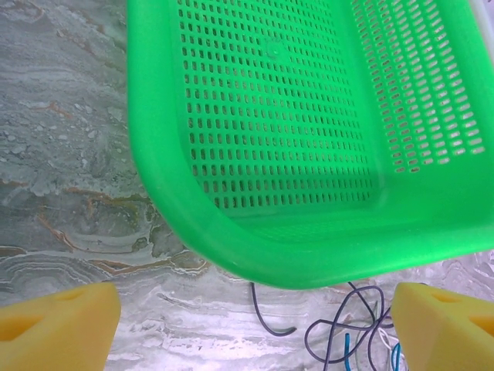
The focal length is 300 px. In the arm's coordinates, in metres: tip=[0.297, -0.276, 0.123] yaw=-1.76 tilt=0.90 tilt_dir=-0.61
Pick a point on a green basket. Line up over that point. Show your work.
Green basket: at (311, 135)
Going straight down, the gripper lands at: (174, 298)
Gap right in the image ≈ 0.102 m
Gap up in the image ≈ 0.130 m
Image right, in the arm's axes = (cos(yaw), sin(yaw)) = (cos(-1.76), sin(-1.76)) = (-0.188, -0.982)
Image up, in the arm's axes = (-sin(yaw), cos(yaw)) = (0.982, -0.188)
Move = gap right × image right + gap up × image up = 0.102 × (-0.188, -0.982) + 0.130 × (0.982, -0.188) = (0.108, -0.125) m
New position = tip + move = (0.297, -0.276) + (0.108, -0.125) = (0.405, -0.401) m
Distance to move = √(0.108² + (-0.125)²) = 0.165 m
Lined up before the move (within 0.02 m)? 0.165 ≥ 0.02, so no
